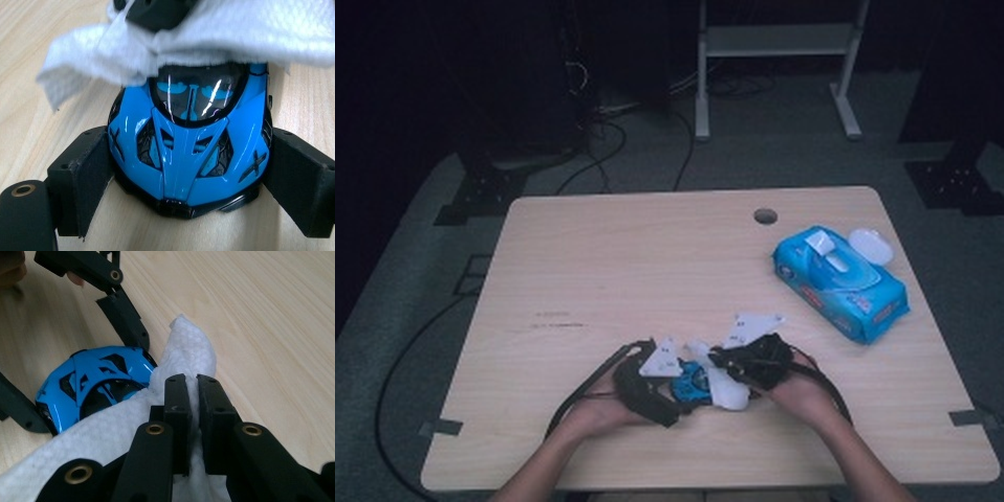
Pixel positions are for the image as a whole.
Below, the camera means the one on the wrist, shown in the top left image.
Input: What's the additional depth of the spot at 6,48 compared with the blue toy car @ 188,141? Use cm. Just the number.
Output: 7
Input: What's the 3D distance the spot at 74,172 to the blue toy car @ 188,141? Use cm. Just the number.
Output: 4
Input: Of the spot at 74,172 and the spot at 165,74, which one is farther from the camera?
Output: spot at 165,74
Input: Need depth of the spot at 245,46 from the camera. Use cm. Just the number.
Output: 8
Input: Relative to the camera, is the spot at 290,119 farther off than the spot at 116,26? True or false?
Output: True.
